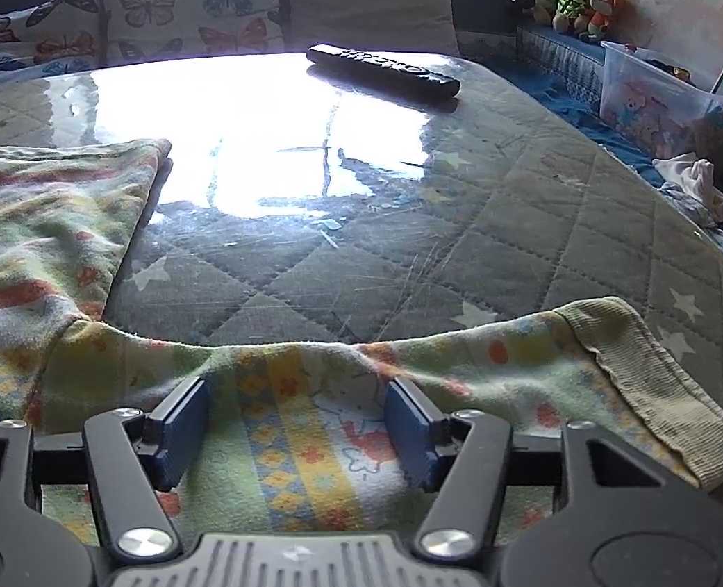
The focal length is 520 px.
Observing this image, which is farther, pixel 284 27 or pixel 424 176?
pixel 284 27

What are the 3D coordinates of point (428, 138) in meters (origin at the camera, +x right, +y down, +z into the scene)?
(0.052, -0.115, 0.373)

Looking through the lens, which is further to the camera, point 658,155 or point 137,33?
point 137,33

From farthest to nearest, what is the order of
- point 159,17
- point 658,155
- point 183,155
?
point 159,17
point 658,155
point 183,155

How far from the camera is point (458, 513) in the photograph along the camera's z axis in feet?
0.219

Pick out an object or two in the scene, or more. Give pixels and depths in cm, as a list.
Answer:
- quilted table (538, 217): 29.6 cm
- sleeve cuff (651, 390): 19.1 cm

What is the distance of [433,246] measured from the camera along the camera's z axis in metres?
0.262

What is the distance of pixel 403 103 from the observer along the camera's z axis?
43.2 centimetres

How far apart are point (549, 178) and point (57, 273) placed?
1.028 ft

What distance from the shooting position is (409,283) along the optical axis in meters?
0.235

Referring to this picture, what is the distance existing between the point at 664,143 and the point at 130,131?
1338 mm

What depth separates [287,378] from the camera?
6.82 inches

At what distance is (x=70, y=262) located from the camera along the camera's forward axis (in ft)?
0.682

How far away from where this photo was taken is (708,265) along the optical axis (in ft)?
0.917

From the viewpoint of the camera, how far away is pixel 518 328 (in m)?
0.206

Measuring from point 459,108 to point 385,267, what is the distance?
0.258 m

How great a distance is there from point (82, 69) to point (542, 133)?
1.534m

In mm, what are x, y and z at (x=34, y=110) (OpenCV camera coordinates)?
(-297, -168, 384)
